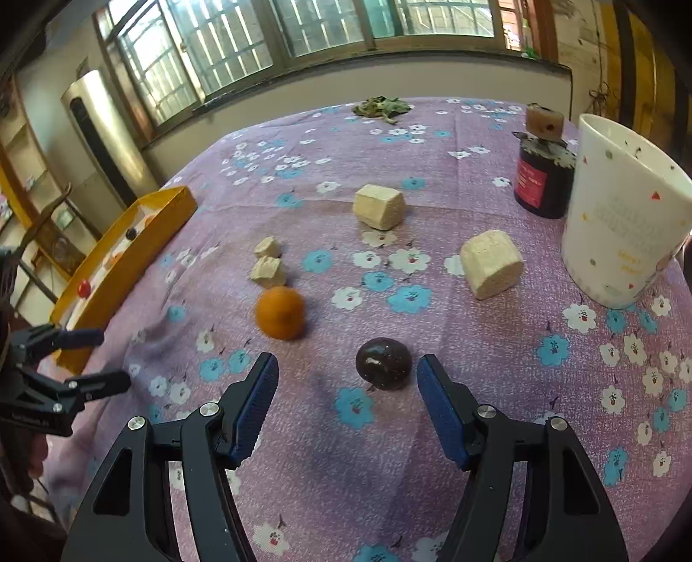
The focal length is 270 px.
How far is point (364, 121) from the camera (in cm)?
40.9
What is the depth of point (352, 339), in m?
0.154
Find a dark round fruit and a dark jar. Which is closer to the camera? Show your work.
Dark round fruit: pixel (383, 363), depth ≈ 12.1 cm
Dark jar: pixel (543, 181), depth ≈ 15.4 cm
Compare the depths: 12.1 < 15.4
Closer to the camera: dark round fruit
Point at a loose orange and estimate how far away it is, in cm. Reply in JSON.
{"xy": [279, 311], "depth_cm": 14.8}
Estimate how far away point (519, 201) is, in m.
0.190
